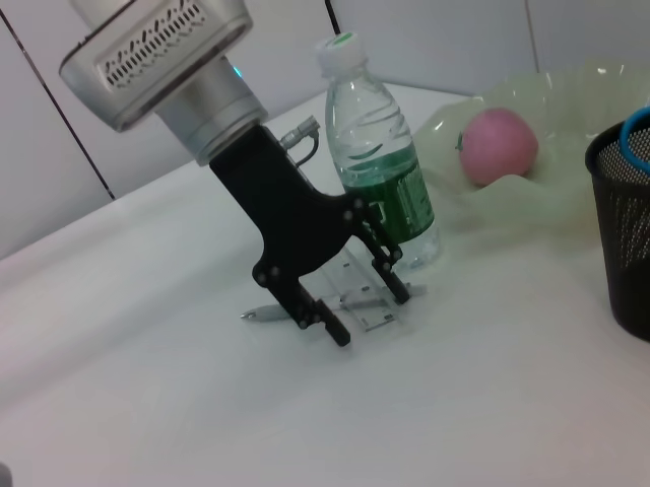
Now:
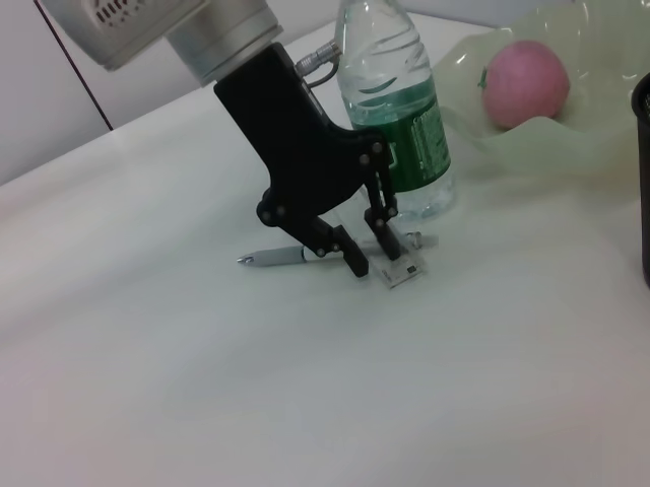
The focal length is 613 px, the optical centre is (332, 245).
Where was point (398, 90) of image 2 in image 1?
[384, 155]
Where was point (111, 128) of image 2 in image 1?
[113, 197]
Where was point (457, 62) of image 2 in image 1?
[435, 129]
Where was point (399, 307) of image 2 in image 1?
[394, 351]
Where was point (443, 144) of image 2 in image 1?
[426, 201]
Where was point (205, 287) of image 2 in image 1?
[211, 341]
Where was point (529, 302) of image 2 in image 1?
[511, 341]
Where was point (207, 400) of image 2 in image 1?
[218, 445]
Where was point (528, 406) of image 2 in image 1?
[514, 433]
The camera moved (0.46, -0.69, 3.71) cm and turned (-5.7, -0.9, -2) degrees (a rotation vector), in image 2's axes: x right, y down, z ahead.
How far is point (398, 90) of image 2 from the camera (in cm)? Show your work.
Match in image 1: (384, 155)
Lens distortion: small
Without the rotation = (384, 155) rotated by (5.7, 0.9, 2) degrees = (399, 93)
Parallax in y = 93 − 90 = 3 px, too small to triangulate
Depth by eye ≈ 38.4 cm
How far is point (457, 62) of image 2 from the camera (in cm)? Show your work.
Match in image 1: (435, 129)
Lens distortion: small
Without the rotation = (435, 129) rotated by (5.7, 0.9, 2) degrees = (453, 68)
Parallax in y = 68 − 62 = 6 px, too small to triangulate
Depth by eye ≈ 53.2 cm
